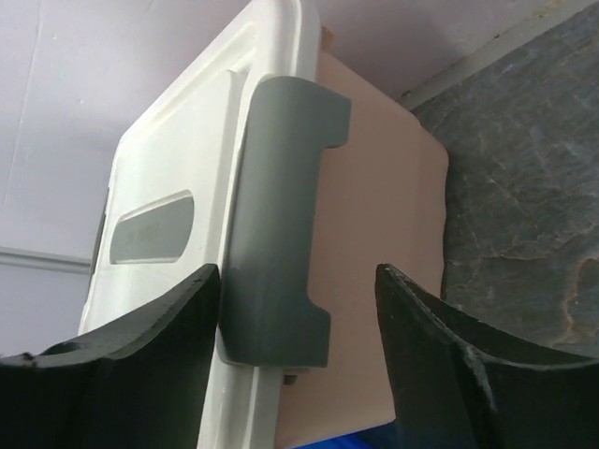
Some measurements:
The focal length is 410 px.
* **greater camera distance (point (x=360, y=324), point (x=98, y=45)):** point (x=98, y=45)
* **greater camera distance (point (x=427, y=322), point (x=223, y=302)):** point (x=223, y=302)
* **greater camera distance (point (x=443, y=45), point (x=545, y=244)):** point (x=443, y=45)
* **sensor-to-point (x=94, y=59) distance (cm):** 30.9
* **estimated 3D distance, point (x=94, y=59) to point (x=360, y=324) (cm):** 28.1
